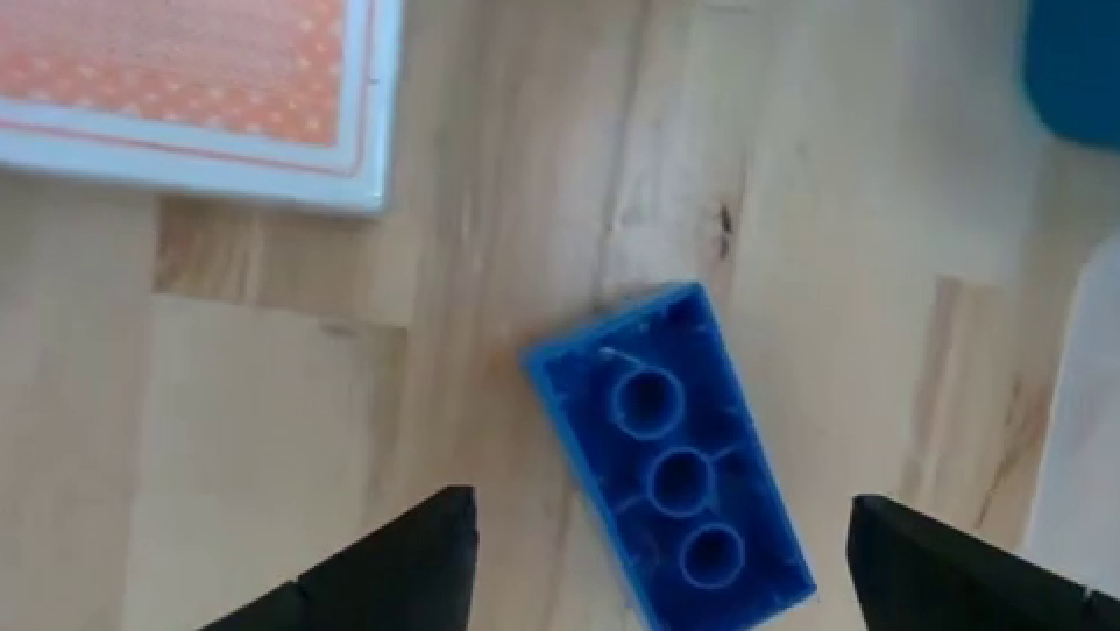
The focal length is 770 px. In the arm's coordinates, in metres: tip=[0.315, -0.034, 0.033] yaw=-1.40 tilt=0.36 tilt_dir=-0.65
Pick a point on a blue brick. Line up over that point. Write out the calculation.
Blue brick: pixel (669, 476)
Spot straight below the gripper: (619, 480)
Offset right in the image ≈ 0.009 m
Offset up in the image ≈ 0.000 m
Image right, in the arm's axes = (cos(yaw), sin(yaw)) = (cos(-1.40), sin(-1.40)) = (0.170, -0.985)
Image up, in the arm's axes = (-sin(yaw), cos(yaw)) = (0.985, 0.170)
Move = offset right × image right + offset up × image up = 0.009 × (0.170, -0.985) + 0.000 × (0.985, 0.170) = (0.002, -0.009) m
New position = tip + move = (0.315, -0.034) + (0.002, -0.009) = (0.317, -0.043) m
Length of the move = √(0.002² + (-0.009)²) = 0.009 m
Already lined up (within 0.02 m)? 0.009 < 0.02, so yes
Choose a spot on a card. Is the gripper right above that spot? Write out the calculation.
Card: pixel (143, 75)
Spot straight below the gripper: (619, 480)
Offset right in the image ≈ -0.072 m
Offset up in the image ≈ 0.064 m
Image right, in the arm's axes = (cos(yaw), sin(yaw)) = (cos(-1.40), sin(-1.40)) = (0.170, -0.985)
Image up, in the arm's axes = (-sin(yaw), cos(yaw)) = (0.985, 0.170)
Move = offset right × image right + offset up × image up = -0.072 × (0.170, -0.985) + 0.064 × (0.985, 0.170) = (0.051, 0.082) m
New position = tip + move = (0.315, -0.034) + (0.051, 0.082) = (0.366, 0.048) m
Length of the move = √(0.051² + 0.082²) = 0.097 m
Lined up (within 0.02 m)? 0.097 ≥ 0.02, so no
